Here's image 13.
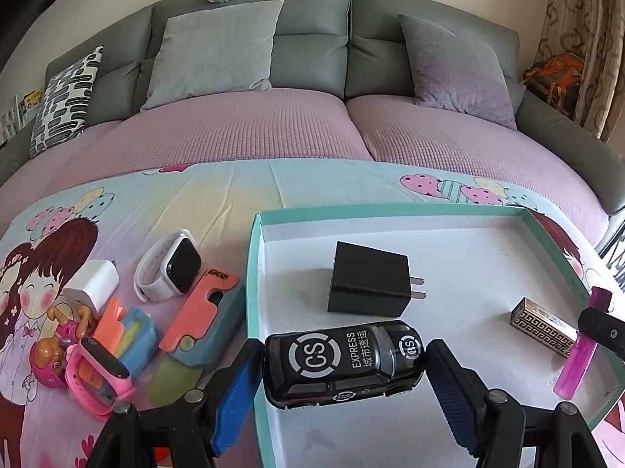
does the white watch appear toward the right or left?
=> Left
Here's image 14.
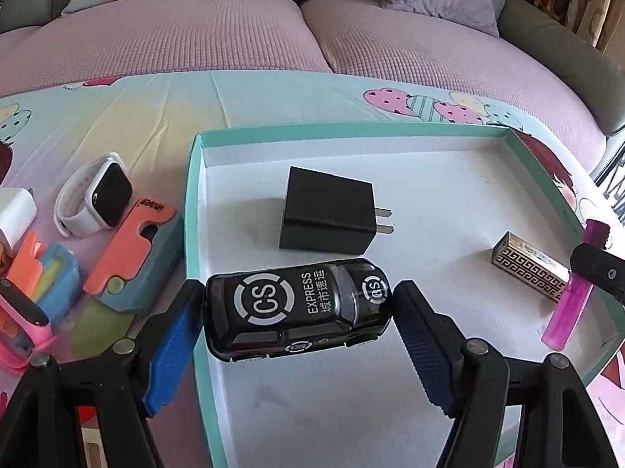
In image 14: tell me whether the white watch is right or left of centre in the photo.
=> Left
